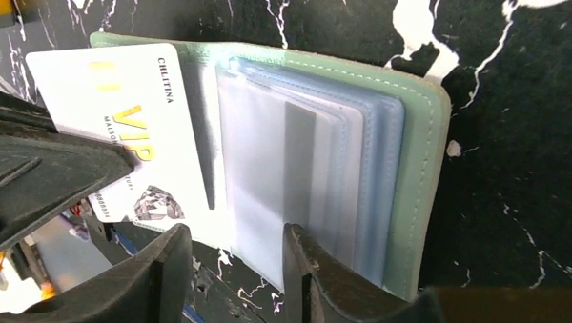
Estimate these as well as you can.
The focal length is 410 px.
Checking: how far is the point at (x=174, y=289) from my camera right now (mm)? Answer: 121 millimeters, roughly.
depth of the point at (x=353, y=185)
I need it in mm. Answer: Its depth is about 127 millimeters.
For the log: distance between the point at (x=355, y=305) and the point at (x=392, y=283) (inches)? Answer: The distance is about 2.6 inches.
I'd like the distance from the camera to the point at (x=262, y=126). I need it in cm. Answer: Roughly 14.4 centimeters from the viewpoint.
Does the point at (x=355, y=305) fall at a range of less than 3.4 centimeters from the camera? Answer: No.
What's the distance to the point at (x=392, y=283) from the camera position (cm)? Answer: 13.5 centimeters, roughly.
